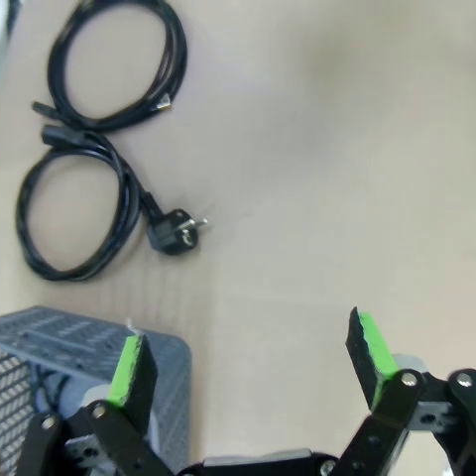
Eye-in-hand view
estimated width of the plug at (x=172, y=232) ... 2 in.
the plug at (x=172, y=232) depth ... 12 in.
